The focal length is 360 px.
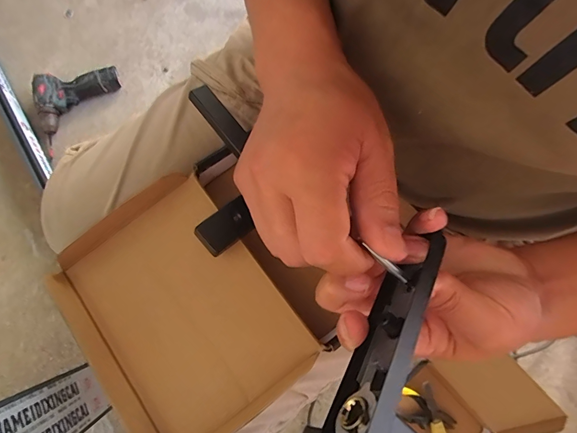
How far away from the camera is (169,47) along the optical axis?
3.050 ft

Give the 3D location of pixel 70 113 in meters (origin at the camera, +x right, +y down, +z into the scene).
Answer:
(-0.549, -0.258, 0.856)

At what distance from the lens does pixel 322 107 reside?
0.203 metres

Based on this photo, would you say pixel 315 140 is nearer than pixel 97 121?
Yes

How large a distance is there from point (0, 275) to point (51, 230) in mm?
645

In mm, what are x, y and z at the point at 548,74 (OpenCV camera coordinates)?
(147, -81, 222)

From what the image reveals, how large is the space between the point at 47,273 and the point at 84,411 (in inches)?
19.80

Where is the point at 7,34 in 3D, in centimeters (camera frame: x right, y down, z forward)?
(-76.1, -49.4, 90.7)

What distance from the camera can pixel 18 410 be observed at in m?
0.337

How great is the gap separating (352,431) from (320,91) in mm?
172

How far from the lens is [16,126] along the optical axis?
2.582ft

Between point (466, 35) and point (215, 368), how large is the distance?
0.299 m

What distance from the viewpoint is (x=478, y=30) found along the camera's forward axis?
23.6cm

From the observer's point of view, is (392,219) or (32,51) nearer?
(392,219)

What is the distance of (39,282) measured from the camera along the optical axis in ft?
2.588

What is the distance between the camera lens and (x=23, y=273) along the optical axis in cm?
80.8

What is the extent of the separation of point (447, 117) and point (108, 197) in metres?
0.284

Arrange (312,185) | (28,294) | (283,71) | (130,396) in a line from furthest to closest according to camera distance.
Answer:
(28,294), (130,396), (283,71), (312,185)

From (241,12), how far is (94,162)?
82.9 cm

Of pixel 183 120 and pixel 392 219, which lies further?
pixel 183 120

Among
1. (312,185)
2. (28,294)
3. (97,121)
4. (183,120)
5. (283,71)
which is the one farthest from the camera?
(97,121)

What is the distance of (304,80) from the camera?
22.1 cm

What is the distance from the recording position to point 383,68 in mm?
296
